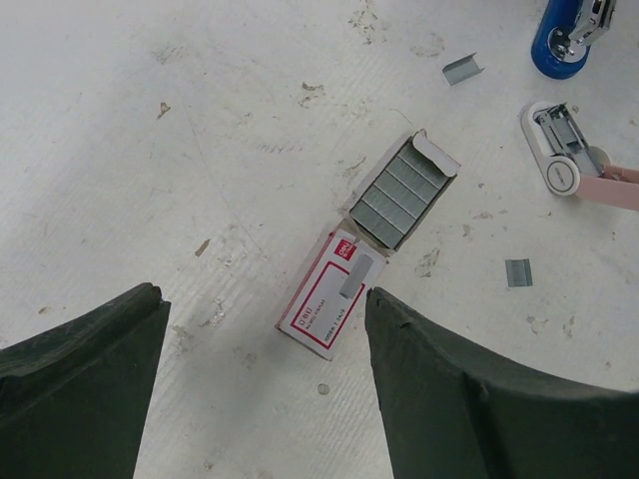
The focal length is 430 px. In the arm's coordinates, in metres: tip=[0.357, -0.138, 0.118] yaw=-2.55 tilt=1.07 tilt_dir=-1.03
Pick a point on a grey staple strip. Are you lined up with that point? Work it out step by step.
Grey staple strip: pixel (359, 269)
Going straight down, the gripper lands at: (252, 306)
Gap right in the picture ≈ 0.060 m
Gap up in the picture ≈ 0.020 m
Picture right, in the arm's axes = (cos(yaw), sin(yaw)) = (cos(-2.55), sin(-2.55)) = (-0.830, -0.558)
Picture up, in the arm's axes = (-sin(yaw), cos(yaw)) = (0.558, -0.830)
Move = gap right × picture right + gap up × picture up = 0.060 × (-0.830, -0.558) + 0.020 × (0.558, -0.830) = (-0.039, -0.050) m
Goal = tip + move = (0.357, -0.138) + (-0.039, -0.050) = (0.318, -0.188) m
Distance to move = √((-0.039)² + (-0.050)²) = 0.063 m
Lined up (within 0.02 m)? 0.063 ≥ 0.02, so no
